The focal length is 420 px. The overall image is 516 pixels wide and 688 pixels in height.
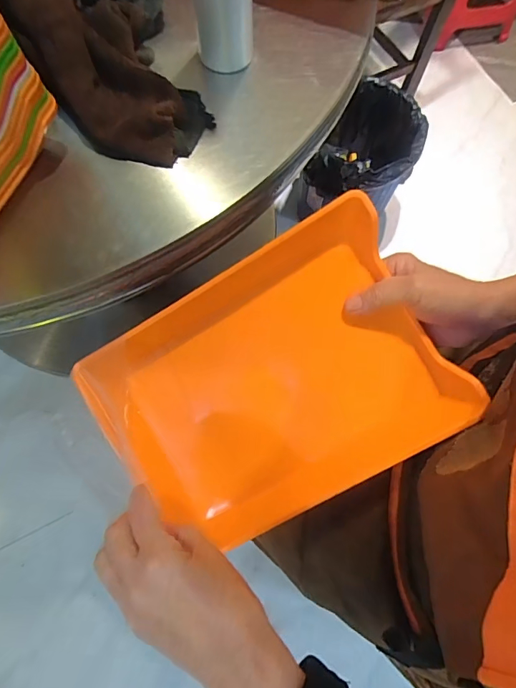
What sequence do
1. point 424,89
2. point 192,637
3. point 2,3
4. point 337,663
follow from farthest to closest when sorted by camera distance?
1. point 424,89
2. point 337,663
3. point 2,3
4. point 192,637

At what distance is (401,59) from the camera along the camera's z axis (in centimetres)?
114.6

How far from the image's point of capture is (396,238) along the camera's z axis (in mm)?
1159

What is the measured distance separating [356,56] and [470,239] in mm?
898

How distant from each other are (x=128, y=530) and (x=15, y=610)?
32.68 inches

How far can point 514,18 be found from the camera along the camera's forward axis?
4.680 feet

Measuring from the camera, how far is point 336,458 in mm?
369

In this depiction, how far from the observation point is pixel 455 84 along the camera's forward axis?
4.423ft

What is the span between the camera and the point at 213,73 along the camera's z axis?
0.403m

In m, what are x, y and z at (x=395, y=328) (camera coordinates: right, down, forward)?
(0.118, -0.013, 0.361)

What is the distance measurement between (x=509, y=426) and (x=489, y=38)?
5.659 feet

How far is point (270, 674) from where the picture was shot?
24.2cm

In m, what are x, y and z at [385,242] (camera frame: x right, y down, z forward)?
(0.356, -0.283, 1.171)

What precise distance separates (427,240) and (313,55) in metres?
0.864

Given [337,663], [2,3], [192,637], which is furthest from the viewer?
[337,663]

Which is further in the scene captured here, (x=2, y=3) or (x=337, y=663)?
(x=337, y=663)

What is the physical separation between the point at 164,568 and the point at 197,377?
0.171 meters

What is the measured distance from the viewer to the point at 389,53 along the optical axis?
1163 millimetres

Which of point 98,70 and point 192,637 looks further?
point 98,70

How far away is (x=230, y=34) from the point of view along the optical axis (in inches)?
15.13

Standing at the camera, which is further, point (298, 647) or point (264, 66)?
point (298, 647)

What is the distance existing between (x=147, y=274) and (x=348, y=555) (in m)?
0.316

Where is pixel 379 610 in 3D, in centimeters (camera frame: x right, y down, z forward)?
(11.2, 24.6, 38.9)
